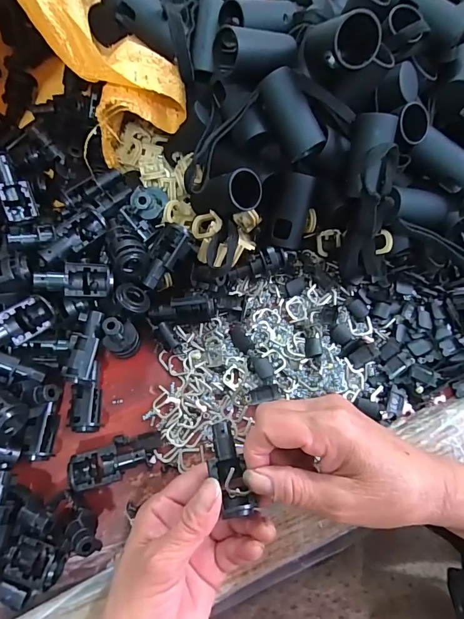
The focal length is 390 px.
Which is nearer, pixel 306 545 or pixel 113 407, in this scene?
pixel 306 545

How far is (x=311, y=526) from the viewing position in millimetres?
274

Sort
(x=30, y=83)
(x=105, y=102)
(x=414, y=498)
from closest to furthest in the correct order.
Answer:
(x=414, y=498)
(x=105, y=102)
(x=30, y=83)

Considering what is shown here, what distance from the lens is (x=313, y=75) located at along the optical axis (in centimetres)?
30.3

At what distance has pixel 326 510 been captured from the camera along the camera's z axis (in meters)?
0.204

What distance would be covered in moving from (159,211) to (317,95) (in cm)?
15.4

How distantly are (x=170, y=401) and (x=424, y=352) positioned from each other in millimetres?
215

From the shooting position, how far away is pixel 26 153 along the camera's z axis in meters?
0.349

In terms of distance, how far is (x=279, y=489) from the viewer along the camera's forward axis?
212mm

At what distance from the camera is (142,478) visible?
293 millimetres

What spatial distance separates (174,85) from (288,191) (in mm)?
125

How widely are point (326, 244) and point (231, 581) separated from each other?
0.896 feet

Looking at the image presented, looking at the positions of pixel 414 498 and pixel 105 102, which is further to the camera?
pixel 105 102

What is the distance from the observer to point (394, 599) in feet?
0.875

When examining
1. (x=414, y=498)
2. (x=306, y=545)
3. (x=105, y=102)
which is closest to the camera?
(x=414, y=498)

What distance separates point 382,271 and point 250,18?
8.82 inches

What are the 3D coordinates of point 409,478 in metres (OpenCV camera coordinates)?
(0.093, 0.088, 0.203)

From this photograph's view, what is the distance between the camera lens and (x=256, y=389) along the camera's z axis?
31.2 centimetres

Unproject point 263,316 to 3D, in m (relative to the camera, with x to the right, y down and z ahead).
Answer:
(0.027, 0.006, 0.334)

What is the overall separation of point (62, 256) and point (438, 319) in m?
0.309

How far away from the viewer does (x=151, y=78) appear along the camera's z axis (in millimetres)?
302

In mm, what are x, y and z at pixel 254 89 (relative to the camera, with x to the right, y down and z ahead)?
(17, -167, 294)
